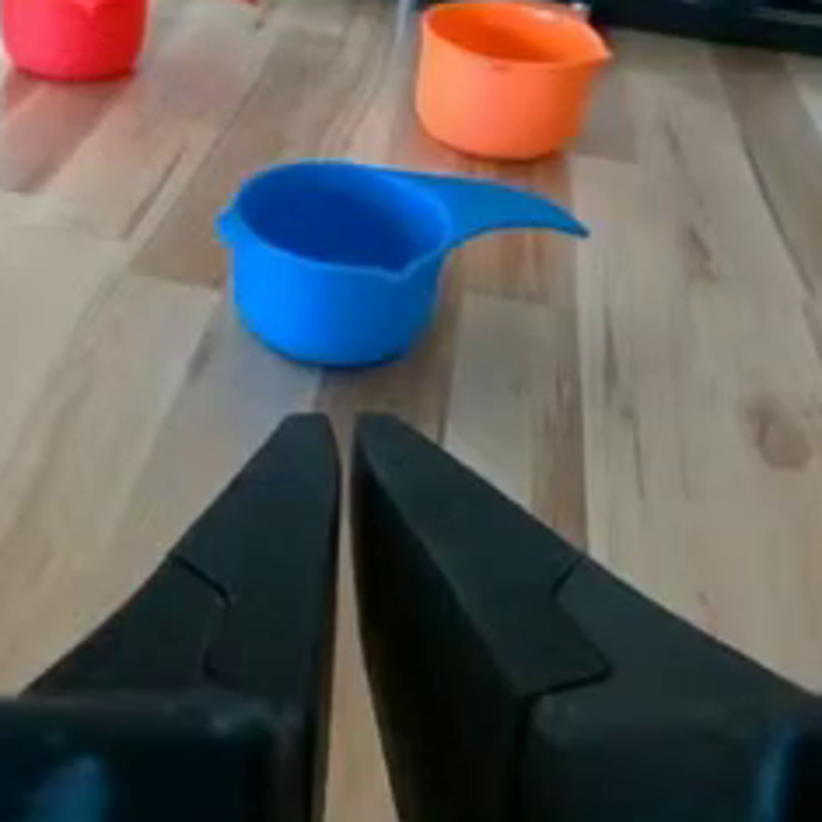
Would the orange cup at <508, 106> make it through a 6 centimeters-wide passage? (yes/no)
no
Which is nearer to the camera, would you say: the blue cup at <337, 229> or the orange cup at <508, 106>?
the blue cup
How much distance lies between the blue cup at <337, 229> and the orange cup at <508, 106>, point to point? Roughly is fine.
roughly 13 centimeters
